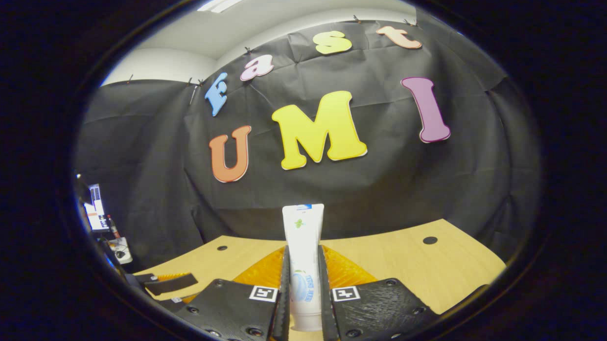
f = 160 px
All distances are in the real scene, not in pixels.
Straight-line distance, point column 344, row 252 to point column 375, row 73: 84.2 centimetres.
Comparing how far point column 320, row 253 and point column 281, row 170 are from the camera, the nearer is point column 320, row 253.
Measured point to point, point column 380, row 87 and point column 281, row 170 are 60.7 centimetres apart.
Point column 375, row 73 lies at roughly 50.3 centimetres from the camera.
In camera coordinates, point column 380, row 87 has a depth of 50.5 centimetres.
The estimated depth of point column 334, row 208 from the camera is 61.9 centimetres.
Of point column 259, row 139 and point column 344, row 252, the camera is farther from point column 259, row 139.
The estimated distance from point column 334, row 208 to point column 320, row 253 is 53.4 centimetres.
